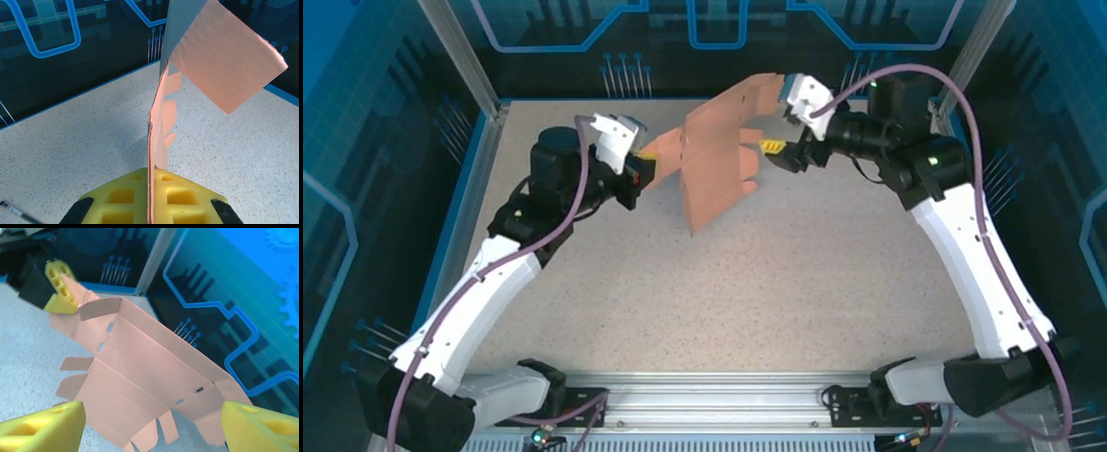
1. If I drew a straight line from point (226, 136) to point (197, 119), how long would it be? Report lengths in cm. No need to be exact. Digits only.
9
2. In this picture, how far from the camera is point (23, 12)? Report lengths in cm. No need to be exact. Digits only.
39
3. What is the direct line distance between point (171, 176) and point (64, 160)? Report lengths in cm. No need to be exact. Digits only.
41
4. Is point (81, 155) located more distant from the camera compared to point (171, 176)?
yes
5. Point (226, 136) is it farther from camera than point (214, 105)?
no
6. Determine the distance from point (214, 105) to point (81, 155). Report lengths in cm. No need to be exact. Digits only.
43
